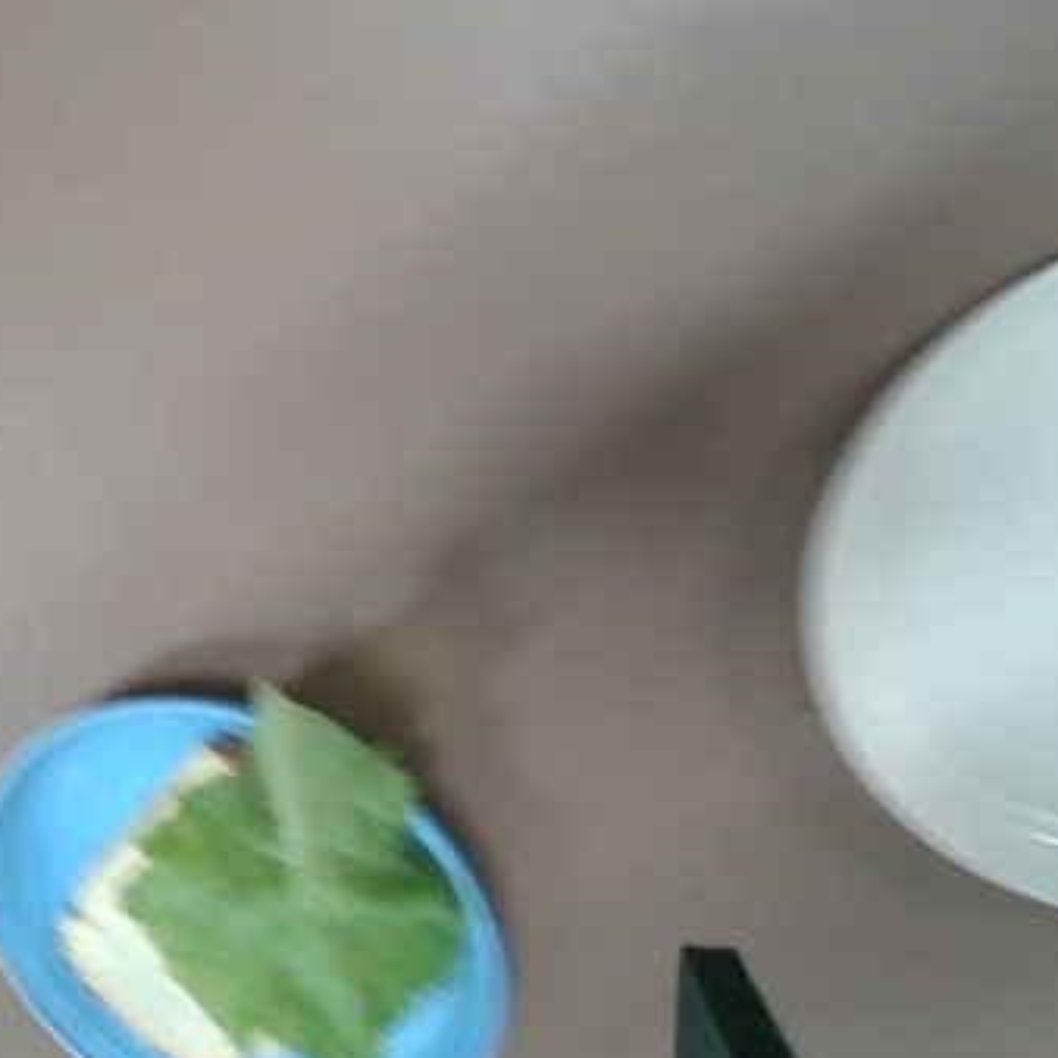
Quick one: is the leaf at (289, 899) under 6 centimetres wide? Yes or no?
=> no
